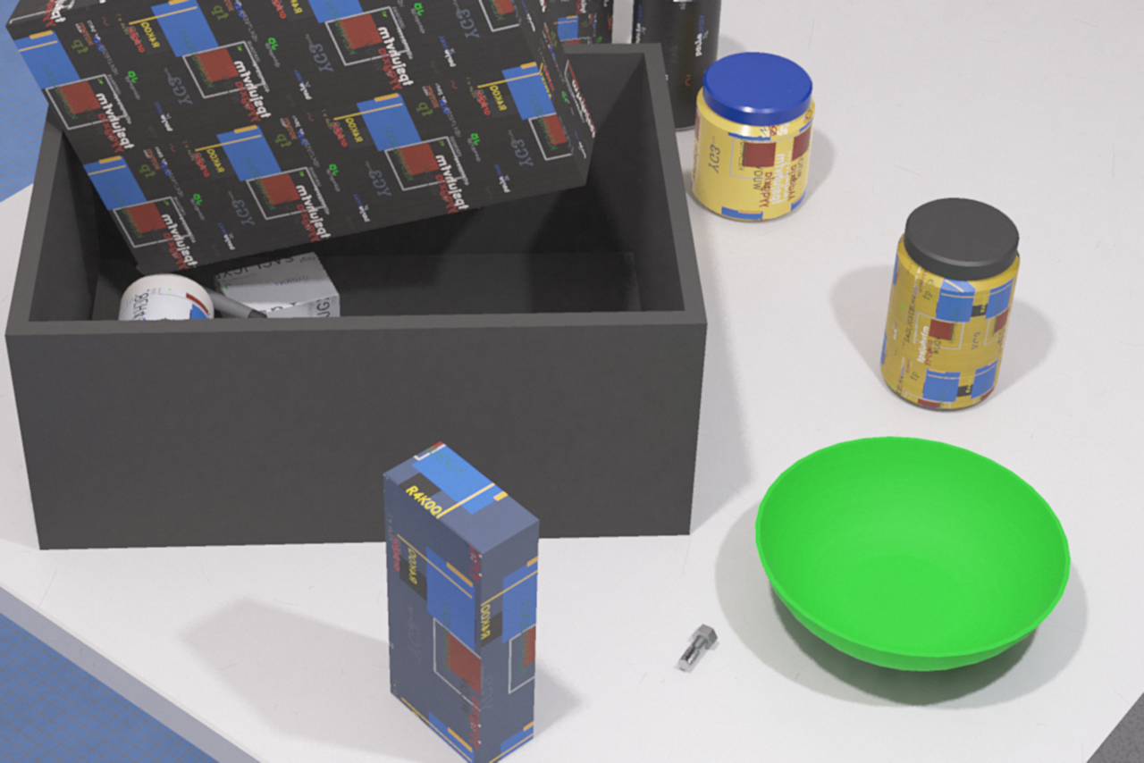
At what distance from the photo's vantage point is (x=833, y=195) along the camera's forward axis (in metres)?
1.753

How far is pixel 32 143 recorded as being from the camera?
2862 mm

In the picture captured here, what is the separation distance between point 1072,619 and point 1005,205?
1.390 feet

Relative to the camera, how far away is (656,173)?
1.517 m

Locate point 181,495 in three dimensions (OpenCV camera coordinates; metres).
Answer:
(-0.235, 0.069, 1.424)

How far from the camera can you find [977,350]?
1534 millimetres

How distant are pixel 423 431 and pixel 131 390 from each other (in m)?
0.172

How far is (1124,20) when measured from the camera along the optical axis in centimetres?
195.4

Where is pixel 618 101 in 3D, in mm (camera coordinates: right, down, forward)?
(32, -190, 1604)

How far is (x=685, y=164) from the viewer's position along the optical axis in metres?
1.777

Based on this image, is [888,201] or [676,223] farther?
[888,201]

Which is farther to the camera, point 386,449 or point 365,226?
point 365,226

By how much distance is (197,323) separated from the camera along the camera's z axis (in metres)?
1.348

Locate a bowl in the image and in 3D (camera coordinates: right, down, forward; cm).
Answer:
(912, 551), at (21.0, 10.5, 146.0)

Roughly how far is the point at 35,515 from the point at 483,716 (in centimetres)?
32.4

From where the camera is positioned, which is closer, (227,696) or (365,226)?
(227,696)

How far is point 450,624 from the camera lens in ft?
4.164

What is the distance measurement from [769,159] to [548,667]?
1.538 feet

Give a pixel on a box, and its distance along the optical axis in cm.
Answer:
[282,288], 160.1 cm
